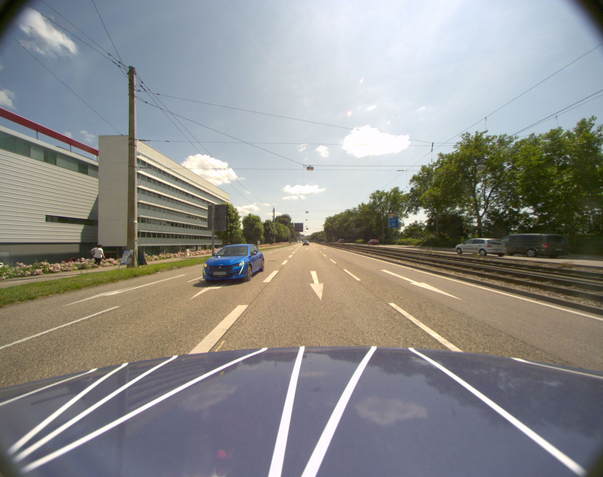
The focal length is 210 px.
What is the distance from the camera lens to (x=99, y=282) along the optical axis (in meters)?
8.73

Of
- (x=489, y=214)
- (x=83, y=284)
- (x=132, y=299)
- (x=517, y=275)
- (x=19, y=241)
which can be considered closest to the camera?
(x=132, y=299)

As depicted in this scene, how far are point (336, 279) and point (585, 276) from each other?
10230mm

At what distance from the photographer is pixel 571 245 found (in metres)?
14.4

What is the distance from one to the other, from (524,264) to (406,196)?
32.8 metres

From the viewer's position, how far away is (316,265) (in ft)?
46.2

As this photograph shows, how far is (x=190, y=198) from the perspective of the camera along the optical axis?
7004cm

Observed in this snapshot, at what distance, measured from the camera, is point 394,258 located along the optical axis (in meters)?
16.5

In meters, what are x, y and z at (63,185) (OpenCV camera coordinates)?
(-54.70, -12.75, 48.43)

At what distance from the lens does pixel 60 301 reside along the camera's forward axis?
6.72 metres

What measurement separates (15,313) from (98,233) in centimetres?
6927

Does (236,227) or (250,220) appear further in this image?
(250,220)

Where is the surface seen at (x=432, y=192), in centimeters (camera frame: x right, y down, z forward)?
(1873, -703, 3062)

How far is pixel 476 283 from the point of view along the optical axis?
307 inches

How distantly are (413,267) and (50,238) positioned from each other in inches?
2749

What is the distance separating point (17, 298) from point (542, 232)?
4177cm

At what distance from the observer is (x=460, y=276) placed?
9015mm

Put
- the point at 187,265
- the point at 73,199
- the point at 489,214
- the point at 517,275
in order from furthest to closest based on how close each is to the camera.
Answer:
the point at 73,199, the point at 489,214, the point at 187,265, the point at 517,275

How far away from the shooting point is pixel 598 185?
724 inches

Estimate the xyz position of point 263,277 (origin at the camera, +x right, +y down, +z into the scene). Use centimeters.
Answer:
(-177, 168, 959)

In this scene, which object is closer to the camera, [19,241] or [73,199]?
[19,241]

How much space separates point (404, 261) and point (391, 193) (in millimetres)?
54836
